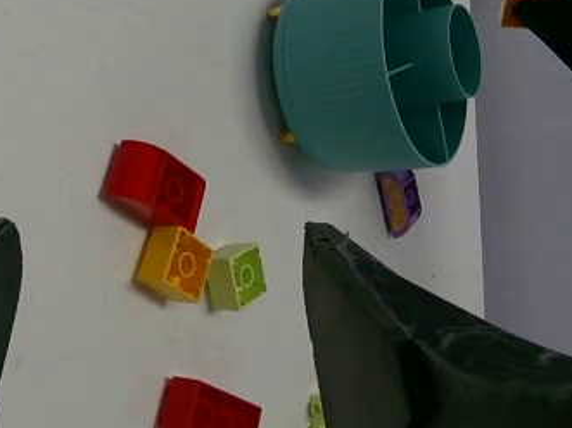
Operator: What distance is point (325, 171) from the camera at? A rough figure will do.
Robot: About 21 in
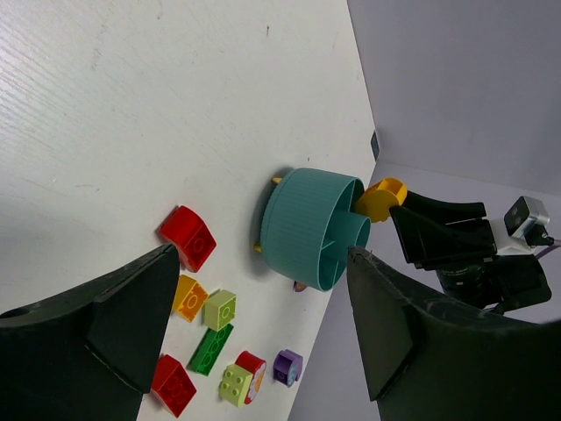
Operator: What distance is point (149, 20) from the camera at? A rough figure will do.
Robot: About 9 in
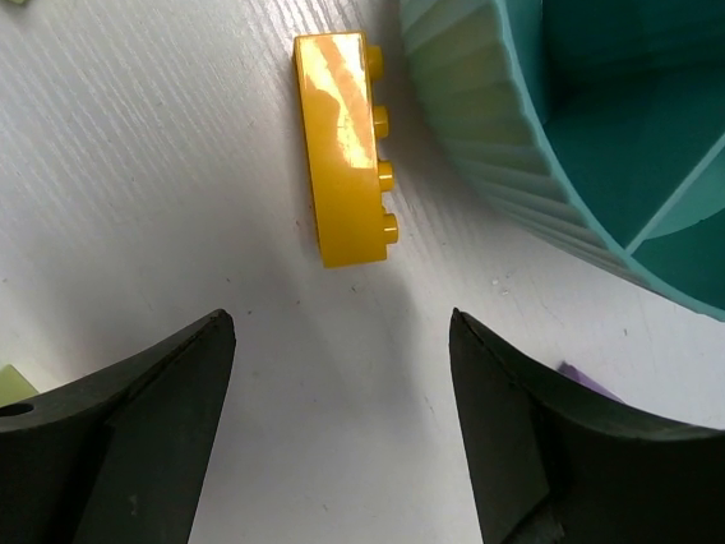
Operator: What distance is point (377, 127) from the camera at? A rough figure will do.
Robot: About 6 in
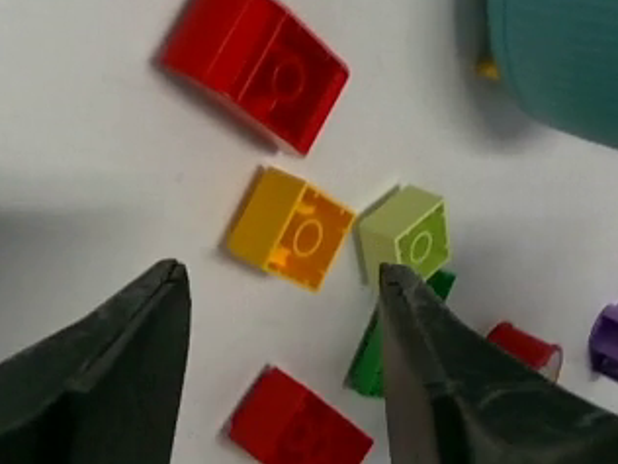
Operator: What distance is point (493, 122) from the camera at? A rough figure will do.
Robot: About 14 in
